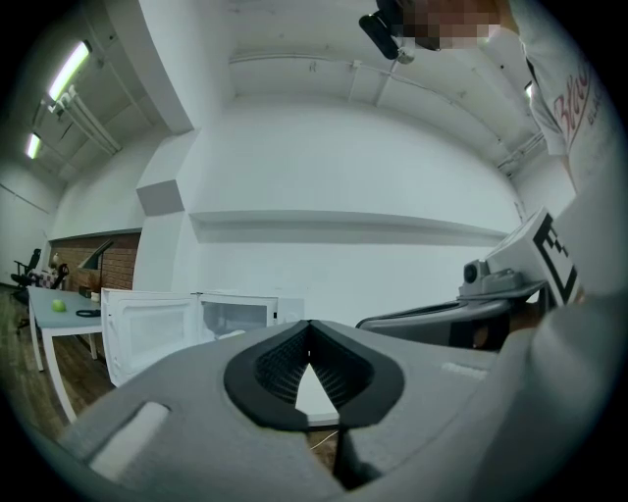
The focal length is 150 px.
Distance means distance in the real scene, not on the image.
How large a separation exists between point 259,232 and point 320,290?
1.798 feet

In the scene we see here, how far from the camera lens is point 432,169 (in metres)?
1.103

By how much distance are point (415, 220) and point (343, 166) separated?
2.155 ft

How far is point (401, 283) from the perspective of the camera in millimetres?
945

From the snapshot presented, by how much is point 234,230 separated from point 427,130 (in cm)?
254.7

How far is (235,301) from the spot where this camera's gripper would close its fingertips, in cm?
52.8

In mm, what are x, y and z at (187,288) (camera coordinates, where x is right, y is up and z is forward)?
(-780, -252, 751)

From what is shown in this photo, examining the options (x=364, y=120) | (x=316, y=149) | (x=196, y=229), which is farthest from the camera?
(x=364, y=120)

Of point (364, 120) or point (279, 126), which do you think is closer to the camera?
point (279, 126)

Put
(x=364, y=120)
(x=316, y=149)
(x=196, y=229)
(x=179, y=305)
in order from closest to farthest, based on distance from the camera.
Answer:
(x=179, y=305) < (x=196, y=229) < (x=316, y=149) < (x=364, y=120)

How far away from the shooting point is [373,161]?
1.017 meters

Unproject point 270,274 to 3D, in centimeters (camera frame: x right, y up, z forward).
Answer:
(-26.1, -15.8, 89.1)

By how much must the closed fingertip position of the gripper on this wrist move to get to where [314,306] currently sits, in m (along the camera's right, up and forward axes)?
(0.005, -0.299, 0.754)

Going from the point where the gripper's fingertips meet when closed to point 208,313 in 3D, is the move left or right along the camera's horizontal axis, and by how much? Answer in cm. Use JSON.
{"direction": "left", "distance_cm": 48.8}

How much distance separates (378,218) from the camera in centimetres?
94.6

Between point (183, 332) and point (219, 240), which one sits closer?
point (183, 332)

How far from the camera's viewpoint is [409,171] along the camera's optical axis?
1.041 m

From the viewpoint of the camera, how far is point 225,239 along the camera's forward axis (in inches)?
36.23

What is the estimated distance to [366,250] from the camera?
986 mm

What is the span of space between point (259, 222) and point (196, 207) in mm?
430

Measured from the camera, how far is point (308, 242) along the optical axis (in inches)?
37.96

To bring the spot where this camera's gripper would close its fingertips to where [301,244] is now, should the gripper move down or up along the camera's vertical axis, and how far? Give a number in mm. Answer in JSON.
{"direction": "up", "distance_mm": 80}

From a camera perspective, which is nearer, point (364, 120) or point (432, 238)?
point (432, 238)

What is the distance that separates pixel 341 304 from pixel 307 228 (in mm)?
540

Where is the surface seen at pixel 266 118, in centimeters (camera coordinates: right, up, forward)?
(-42.6, 121.8, 107.5)

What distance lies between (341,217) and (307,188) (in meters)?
0.284

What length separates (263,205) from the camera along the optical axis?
0.829 m
